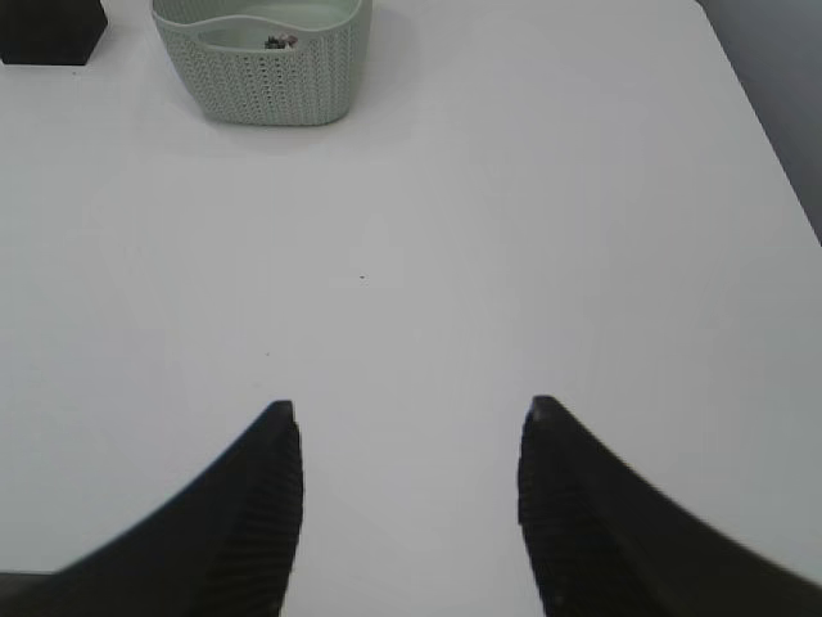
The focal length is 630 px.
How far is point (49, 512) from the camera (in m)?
0.322
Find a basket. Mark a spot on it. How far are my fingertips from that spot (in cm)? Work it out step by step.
Where the fingertips would meet: pixel (407, 415), depth ≈ 12.1 cm
Basket: pixel (265, 57), depth ≈ 44.0 cm
Ahead = object depth - fingertip depth = 44.0 - 12.1 = 31.9 cm
Right of the fingertips ≈ -10.2 cm
Down from the fingertips ≈ -18.3 cm
Straight-line distance = √(ahead² + right² + down²) = √(31.9² + (-10.2)² + (-18.3)²) = 38.2 cm
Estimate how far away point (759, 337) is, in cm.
39.6
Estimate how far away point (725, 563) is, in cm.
6.8
